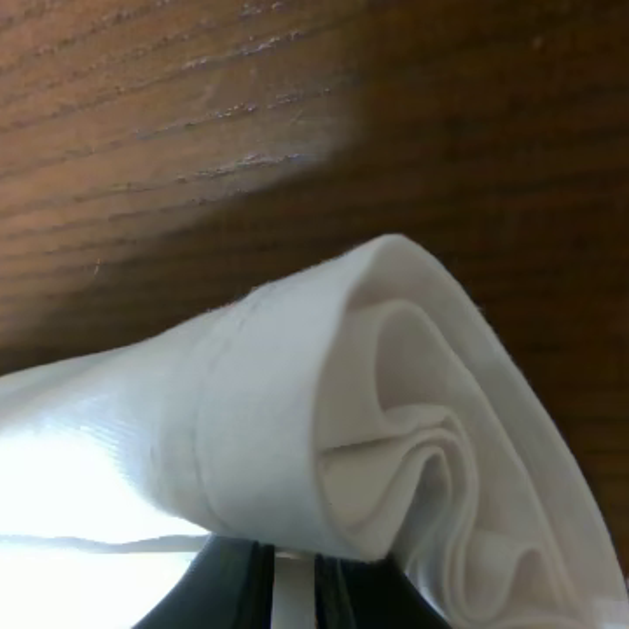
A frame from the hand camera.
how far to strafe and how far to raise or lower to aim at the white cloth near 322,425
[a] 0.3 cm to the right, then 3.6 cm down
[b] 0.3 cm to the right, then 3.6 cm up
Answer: b
